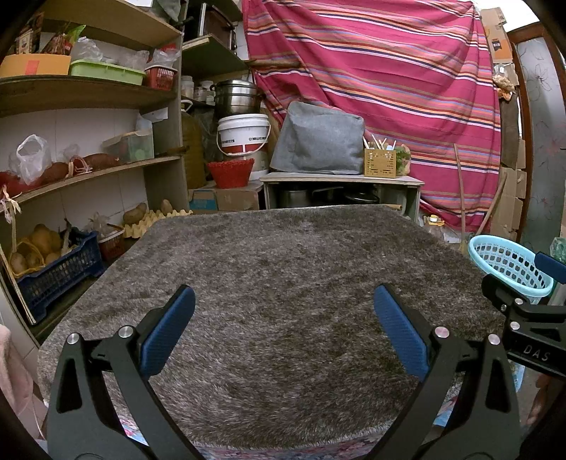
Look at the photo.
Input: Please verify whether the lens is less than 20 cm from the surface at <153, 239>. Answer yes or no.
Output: No.
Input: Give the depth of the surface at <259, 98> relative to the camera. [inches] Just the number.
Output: 43.4
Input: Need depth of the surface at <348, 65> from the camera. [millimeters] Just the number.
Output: 1030
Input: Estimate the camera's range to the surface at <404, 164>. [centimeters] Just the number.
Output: 101.6
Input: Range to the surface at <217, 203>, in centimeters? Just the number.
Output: 92.8
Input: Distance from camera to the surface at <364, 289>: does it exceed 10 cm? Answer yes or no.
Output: Yes.
